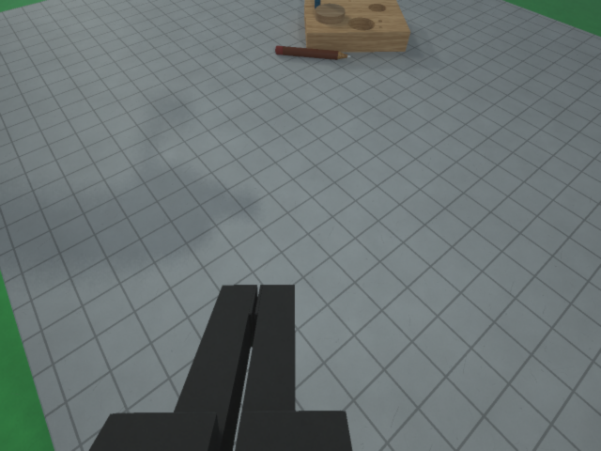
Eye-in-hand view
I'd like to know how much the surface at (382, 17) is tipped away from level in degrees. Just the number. 1
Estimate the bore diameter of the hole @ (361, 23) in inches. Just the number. 2
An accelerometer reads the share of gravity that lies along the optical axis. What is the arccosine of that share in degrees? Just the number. 33
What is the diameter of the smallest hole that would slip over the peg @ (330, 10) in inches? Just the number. 2
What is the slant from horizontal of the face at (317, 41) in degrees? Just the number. 90
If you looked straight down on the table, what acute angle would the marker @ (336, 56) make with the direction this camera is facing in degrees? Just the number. 81
